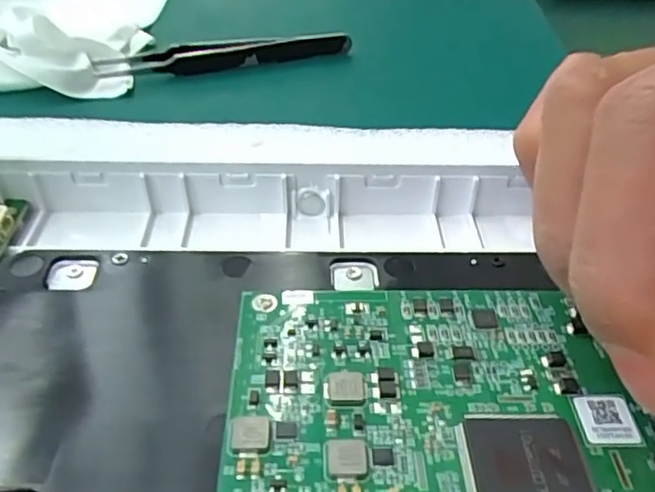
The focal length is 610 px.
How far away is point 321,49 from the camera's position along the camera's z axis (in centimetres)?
28.8

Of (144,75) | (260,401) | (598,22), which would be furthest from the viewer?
(598,22)

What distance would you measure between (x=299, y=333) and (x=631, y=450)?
6.7 centimetres

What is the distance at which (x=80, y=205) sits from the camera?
17.5 cm

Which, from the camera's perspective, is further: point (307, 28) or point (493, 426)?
point (307, 28)

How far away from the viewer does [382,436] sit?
11.3 cm

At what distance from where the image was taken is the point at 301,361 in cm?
12.5

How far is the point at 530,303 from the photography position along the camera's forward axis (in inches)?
5.47

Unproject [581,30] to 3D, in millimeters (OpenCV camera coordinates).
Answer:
(204, -173, 487)

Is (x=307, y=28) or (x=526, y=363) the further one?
(x=307, y=28)

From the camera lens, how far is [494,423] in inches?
4.50

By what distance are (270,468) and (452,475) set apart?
0.106 feet

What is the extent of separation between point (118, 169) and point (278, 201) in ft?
0.148

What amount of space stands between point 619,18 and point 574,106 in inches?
17.37

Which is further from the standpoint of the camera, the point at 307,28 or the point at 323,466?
the point at 307,28

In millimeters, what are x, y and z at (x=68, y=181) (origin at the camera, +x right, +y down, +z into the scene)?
(-73, -18, 171)

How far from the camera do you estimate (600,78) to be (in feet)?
0.357

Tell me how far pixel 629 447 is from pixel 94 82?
0.779 feet

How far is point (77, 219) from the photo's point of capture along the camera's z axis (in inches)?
6.97

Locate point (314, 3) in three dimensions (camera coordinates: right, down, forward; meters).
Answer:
(-0.011, -0.207, 0.520)

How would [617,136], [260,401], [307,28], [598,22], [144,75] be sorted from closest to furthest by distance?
[617,136], [260,401], [144,75], [598,22], [307,28]

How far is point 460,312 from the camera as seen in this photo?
0.136m

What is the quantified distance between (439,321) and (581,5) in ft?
1.439
